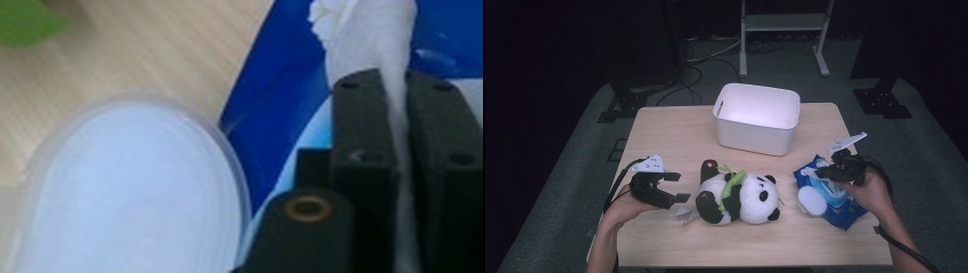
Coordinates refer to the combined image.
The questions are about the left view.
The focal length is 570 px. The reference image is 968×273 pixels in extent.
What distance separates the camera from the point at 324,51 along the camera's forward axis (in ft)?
0.414

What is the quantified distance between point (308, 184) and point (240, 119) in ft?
0.198

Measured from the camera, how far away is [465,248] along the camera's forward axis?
0.240ft

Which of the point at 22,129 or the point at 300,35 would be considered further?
the point at 22,129

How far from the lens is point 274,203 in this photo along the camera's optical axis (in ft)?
0.236

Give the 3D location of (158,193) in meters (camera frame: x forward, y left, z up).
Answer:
(0.139, 0.018, -0.013)

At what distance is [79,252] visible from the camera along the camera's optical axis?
0.146 metres

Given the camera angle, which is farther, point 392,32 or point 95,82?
point 95,82

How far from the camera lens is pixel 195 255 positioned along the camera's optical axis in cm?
13.3

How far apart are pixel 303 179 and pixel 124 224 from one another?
0.069 m

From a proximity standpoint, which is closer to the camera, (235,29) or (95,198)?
(95,198)

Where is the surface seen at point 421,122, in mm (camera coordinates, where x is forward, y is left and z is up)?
(83, -27, 2)

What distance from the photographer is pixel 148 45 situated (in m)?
0.203

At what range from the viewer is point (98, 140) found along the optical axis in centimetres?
14.7

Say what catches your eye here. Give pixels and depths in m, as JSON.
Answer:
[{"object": "white wipe", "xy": [369, 22], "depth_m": 0.110}]

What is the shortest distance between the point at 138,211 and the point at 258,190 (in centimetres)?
2.9

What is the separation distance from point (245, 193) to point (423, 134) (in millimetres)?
58

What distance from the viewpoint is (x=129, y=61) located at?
202 mm
